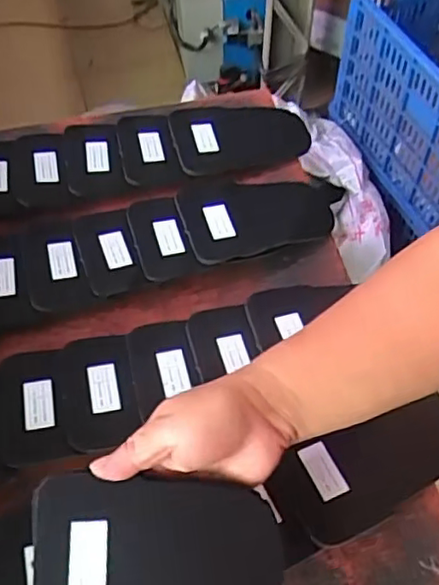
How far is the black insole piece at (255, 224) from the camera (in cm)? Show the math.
Edge pixels: (186, 231), (330, 200)
True span ≈ 14.0 cm
Apparent span = sqrt((330 - 186)^2 + (231 - 200)^2) = 147 px
Focal length ≈ 620 px
Distance = focal length * true span / apparent span = 620 * 14.0 / 147 = 59.0 cm
